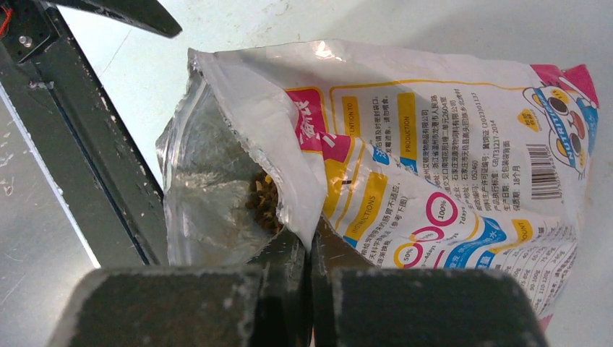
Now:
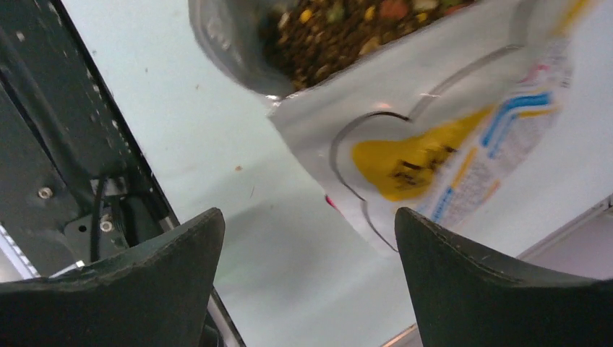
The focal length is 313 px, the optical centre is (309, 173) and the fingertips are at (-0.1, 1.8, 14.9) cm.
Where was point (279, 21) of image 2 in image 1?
[256, 188]
